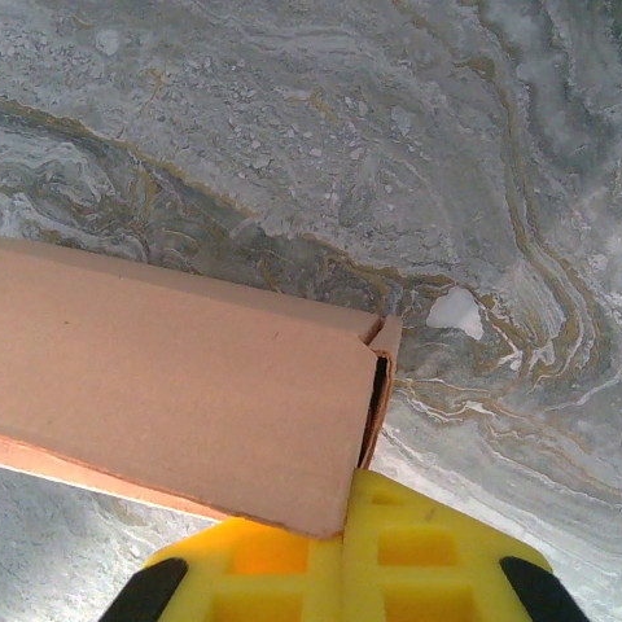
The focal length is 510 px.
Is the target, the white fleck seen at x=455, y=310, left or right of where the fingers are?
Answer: It's right for the white fleck seen at x=455, y=310.
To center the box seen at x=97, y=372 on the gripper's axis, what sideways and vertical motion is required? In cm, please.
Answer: It's 4.4 centimetres left and 2.3 centimetres up in the gripper's frame.
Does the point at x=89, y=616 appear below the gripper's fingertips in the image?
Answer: Yes.
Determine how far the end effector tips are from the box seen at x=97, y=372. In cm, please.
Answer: Close to 5.1 centimetres.
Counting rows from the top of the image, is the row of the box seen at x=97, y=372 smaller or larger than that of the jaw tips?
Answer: The row number is smaller for the box seen at x=97, y=372.
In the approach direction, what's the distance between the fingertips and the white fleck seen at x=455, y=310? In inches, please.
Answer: 4.1 inches from the fingertips.
